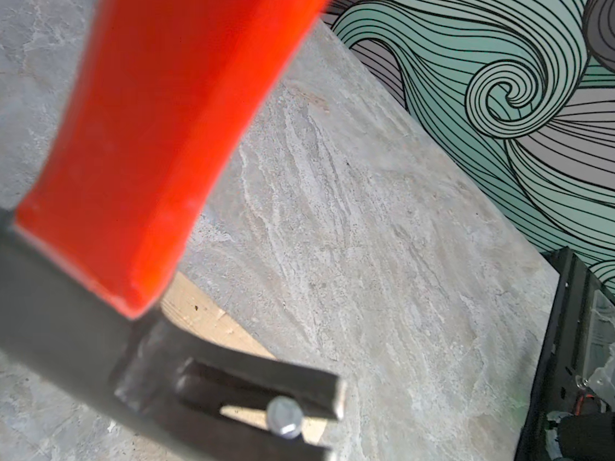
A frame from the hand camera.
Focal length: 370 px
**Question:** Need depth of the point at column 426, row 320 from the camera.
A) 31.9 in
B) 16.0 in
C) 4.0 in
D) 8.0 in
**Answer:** B

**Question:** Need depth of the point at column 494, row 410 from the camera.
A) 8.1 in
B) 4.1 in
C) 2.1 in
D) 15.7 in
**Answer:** D

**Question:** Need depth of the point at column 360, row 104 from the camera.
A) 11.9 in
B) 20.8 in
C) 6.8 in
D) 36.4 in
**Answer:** B

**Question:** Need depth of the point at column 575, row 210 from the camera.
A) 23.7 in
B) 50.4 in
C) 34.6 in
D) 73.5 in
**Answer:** A

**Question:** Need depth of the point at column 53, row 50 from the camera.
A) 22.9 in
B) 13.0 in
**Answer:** B

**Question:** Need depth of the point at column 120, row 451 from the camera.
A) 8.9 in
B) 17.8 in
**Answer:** A

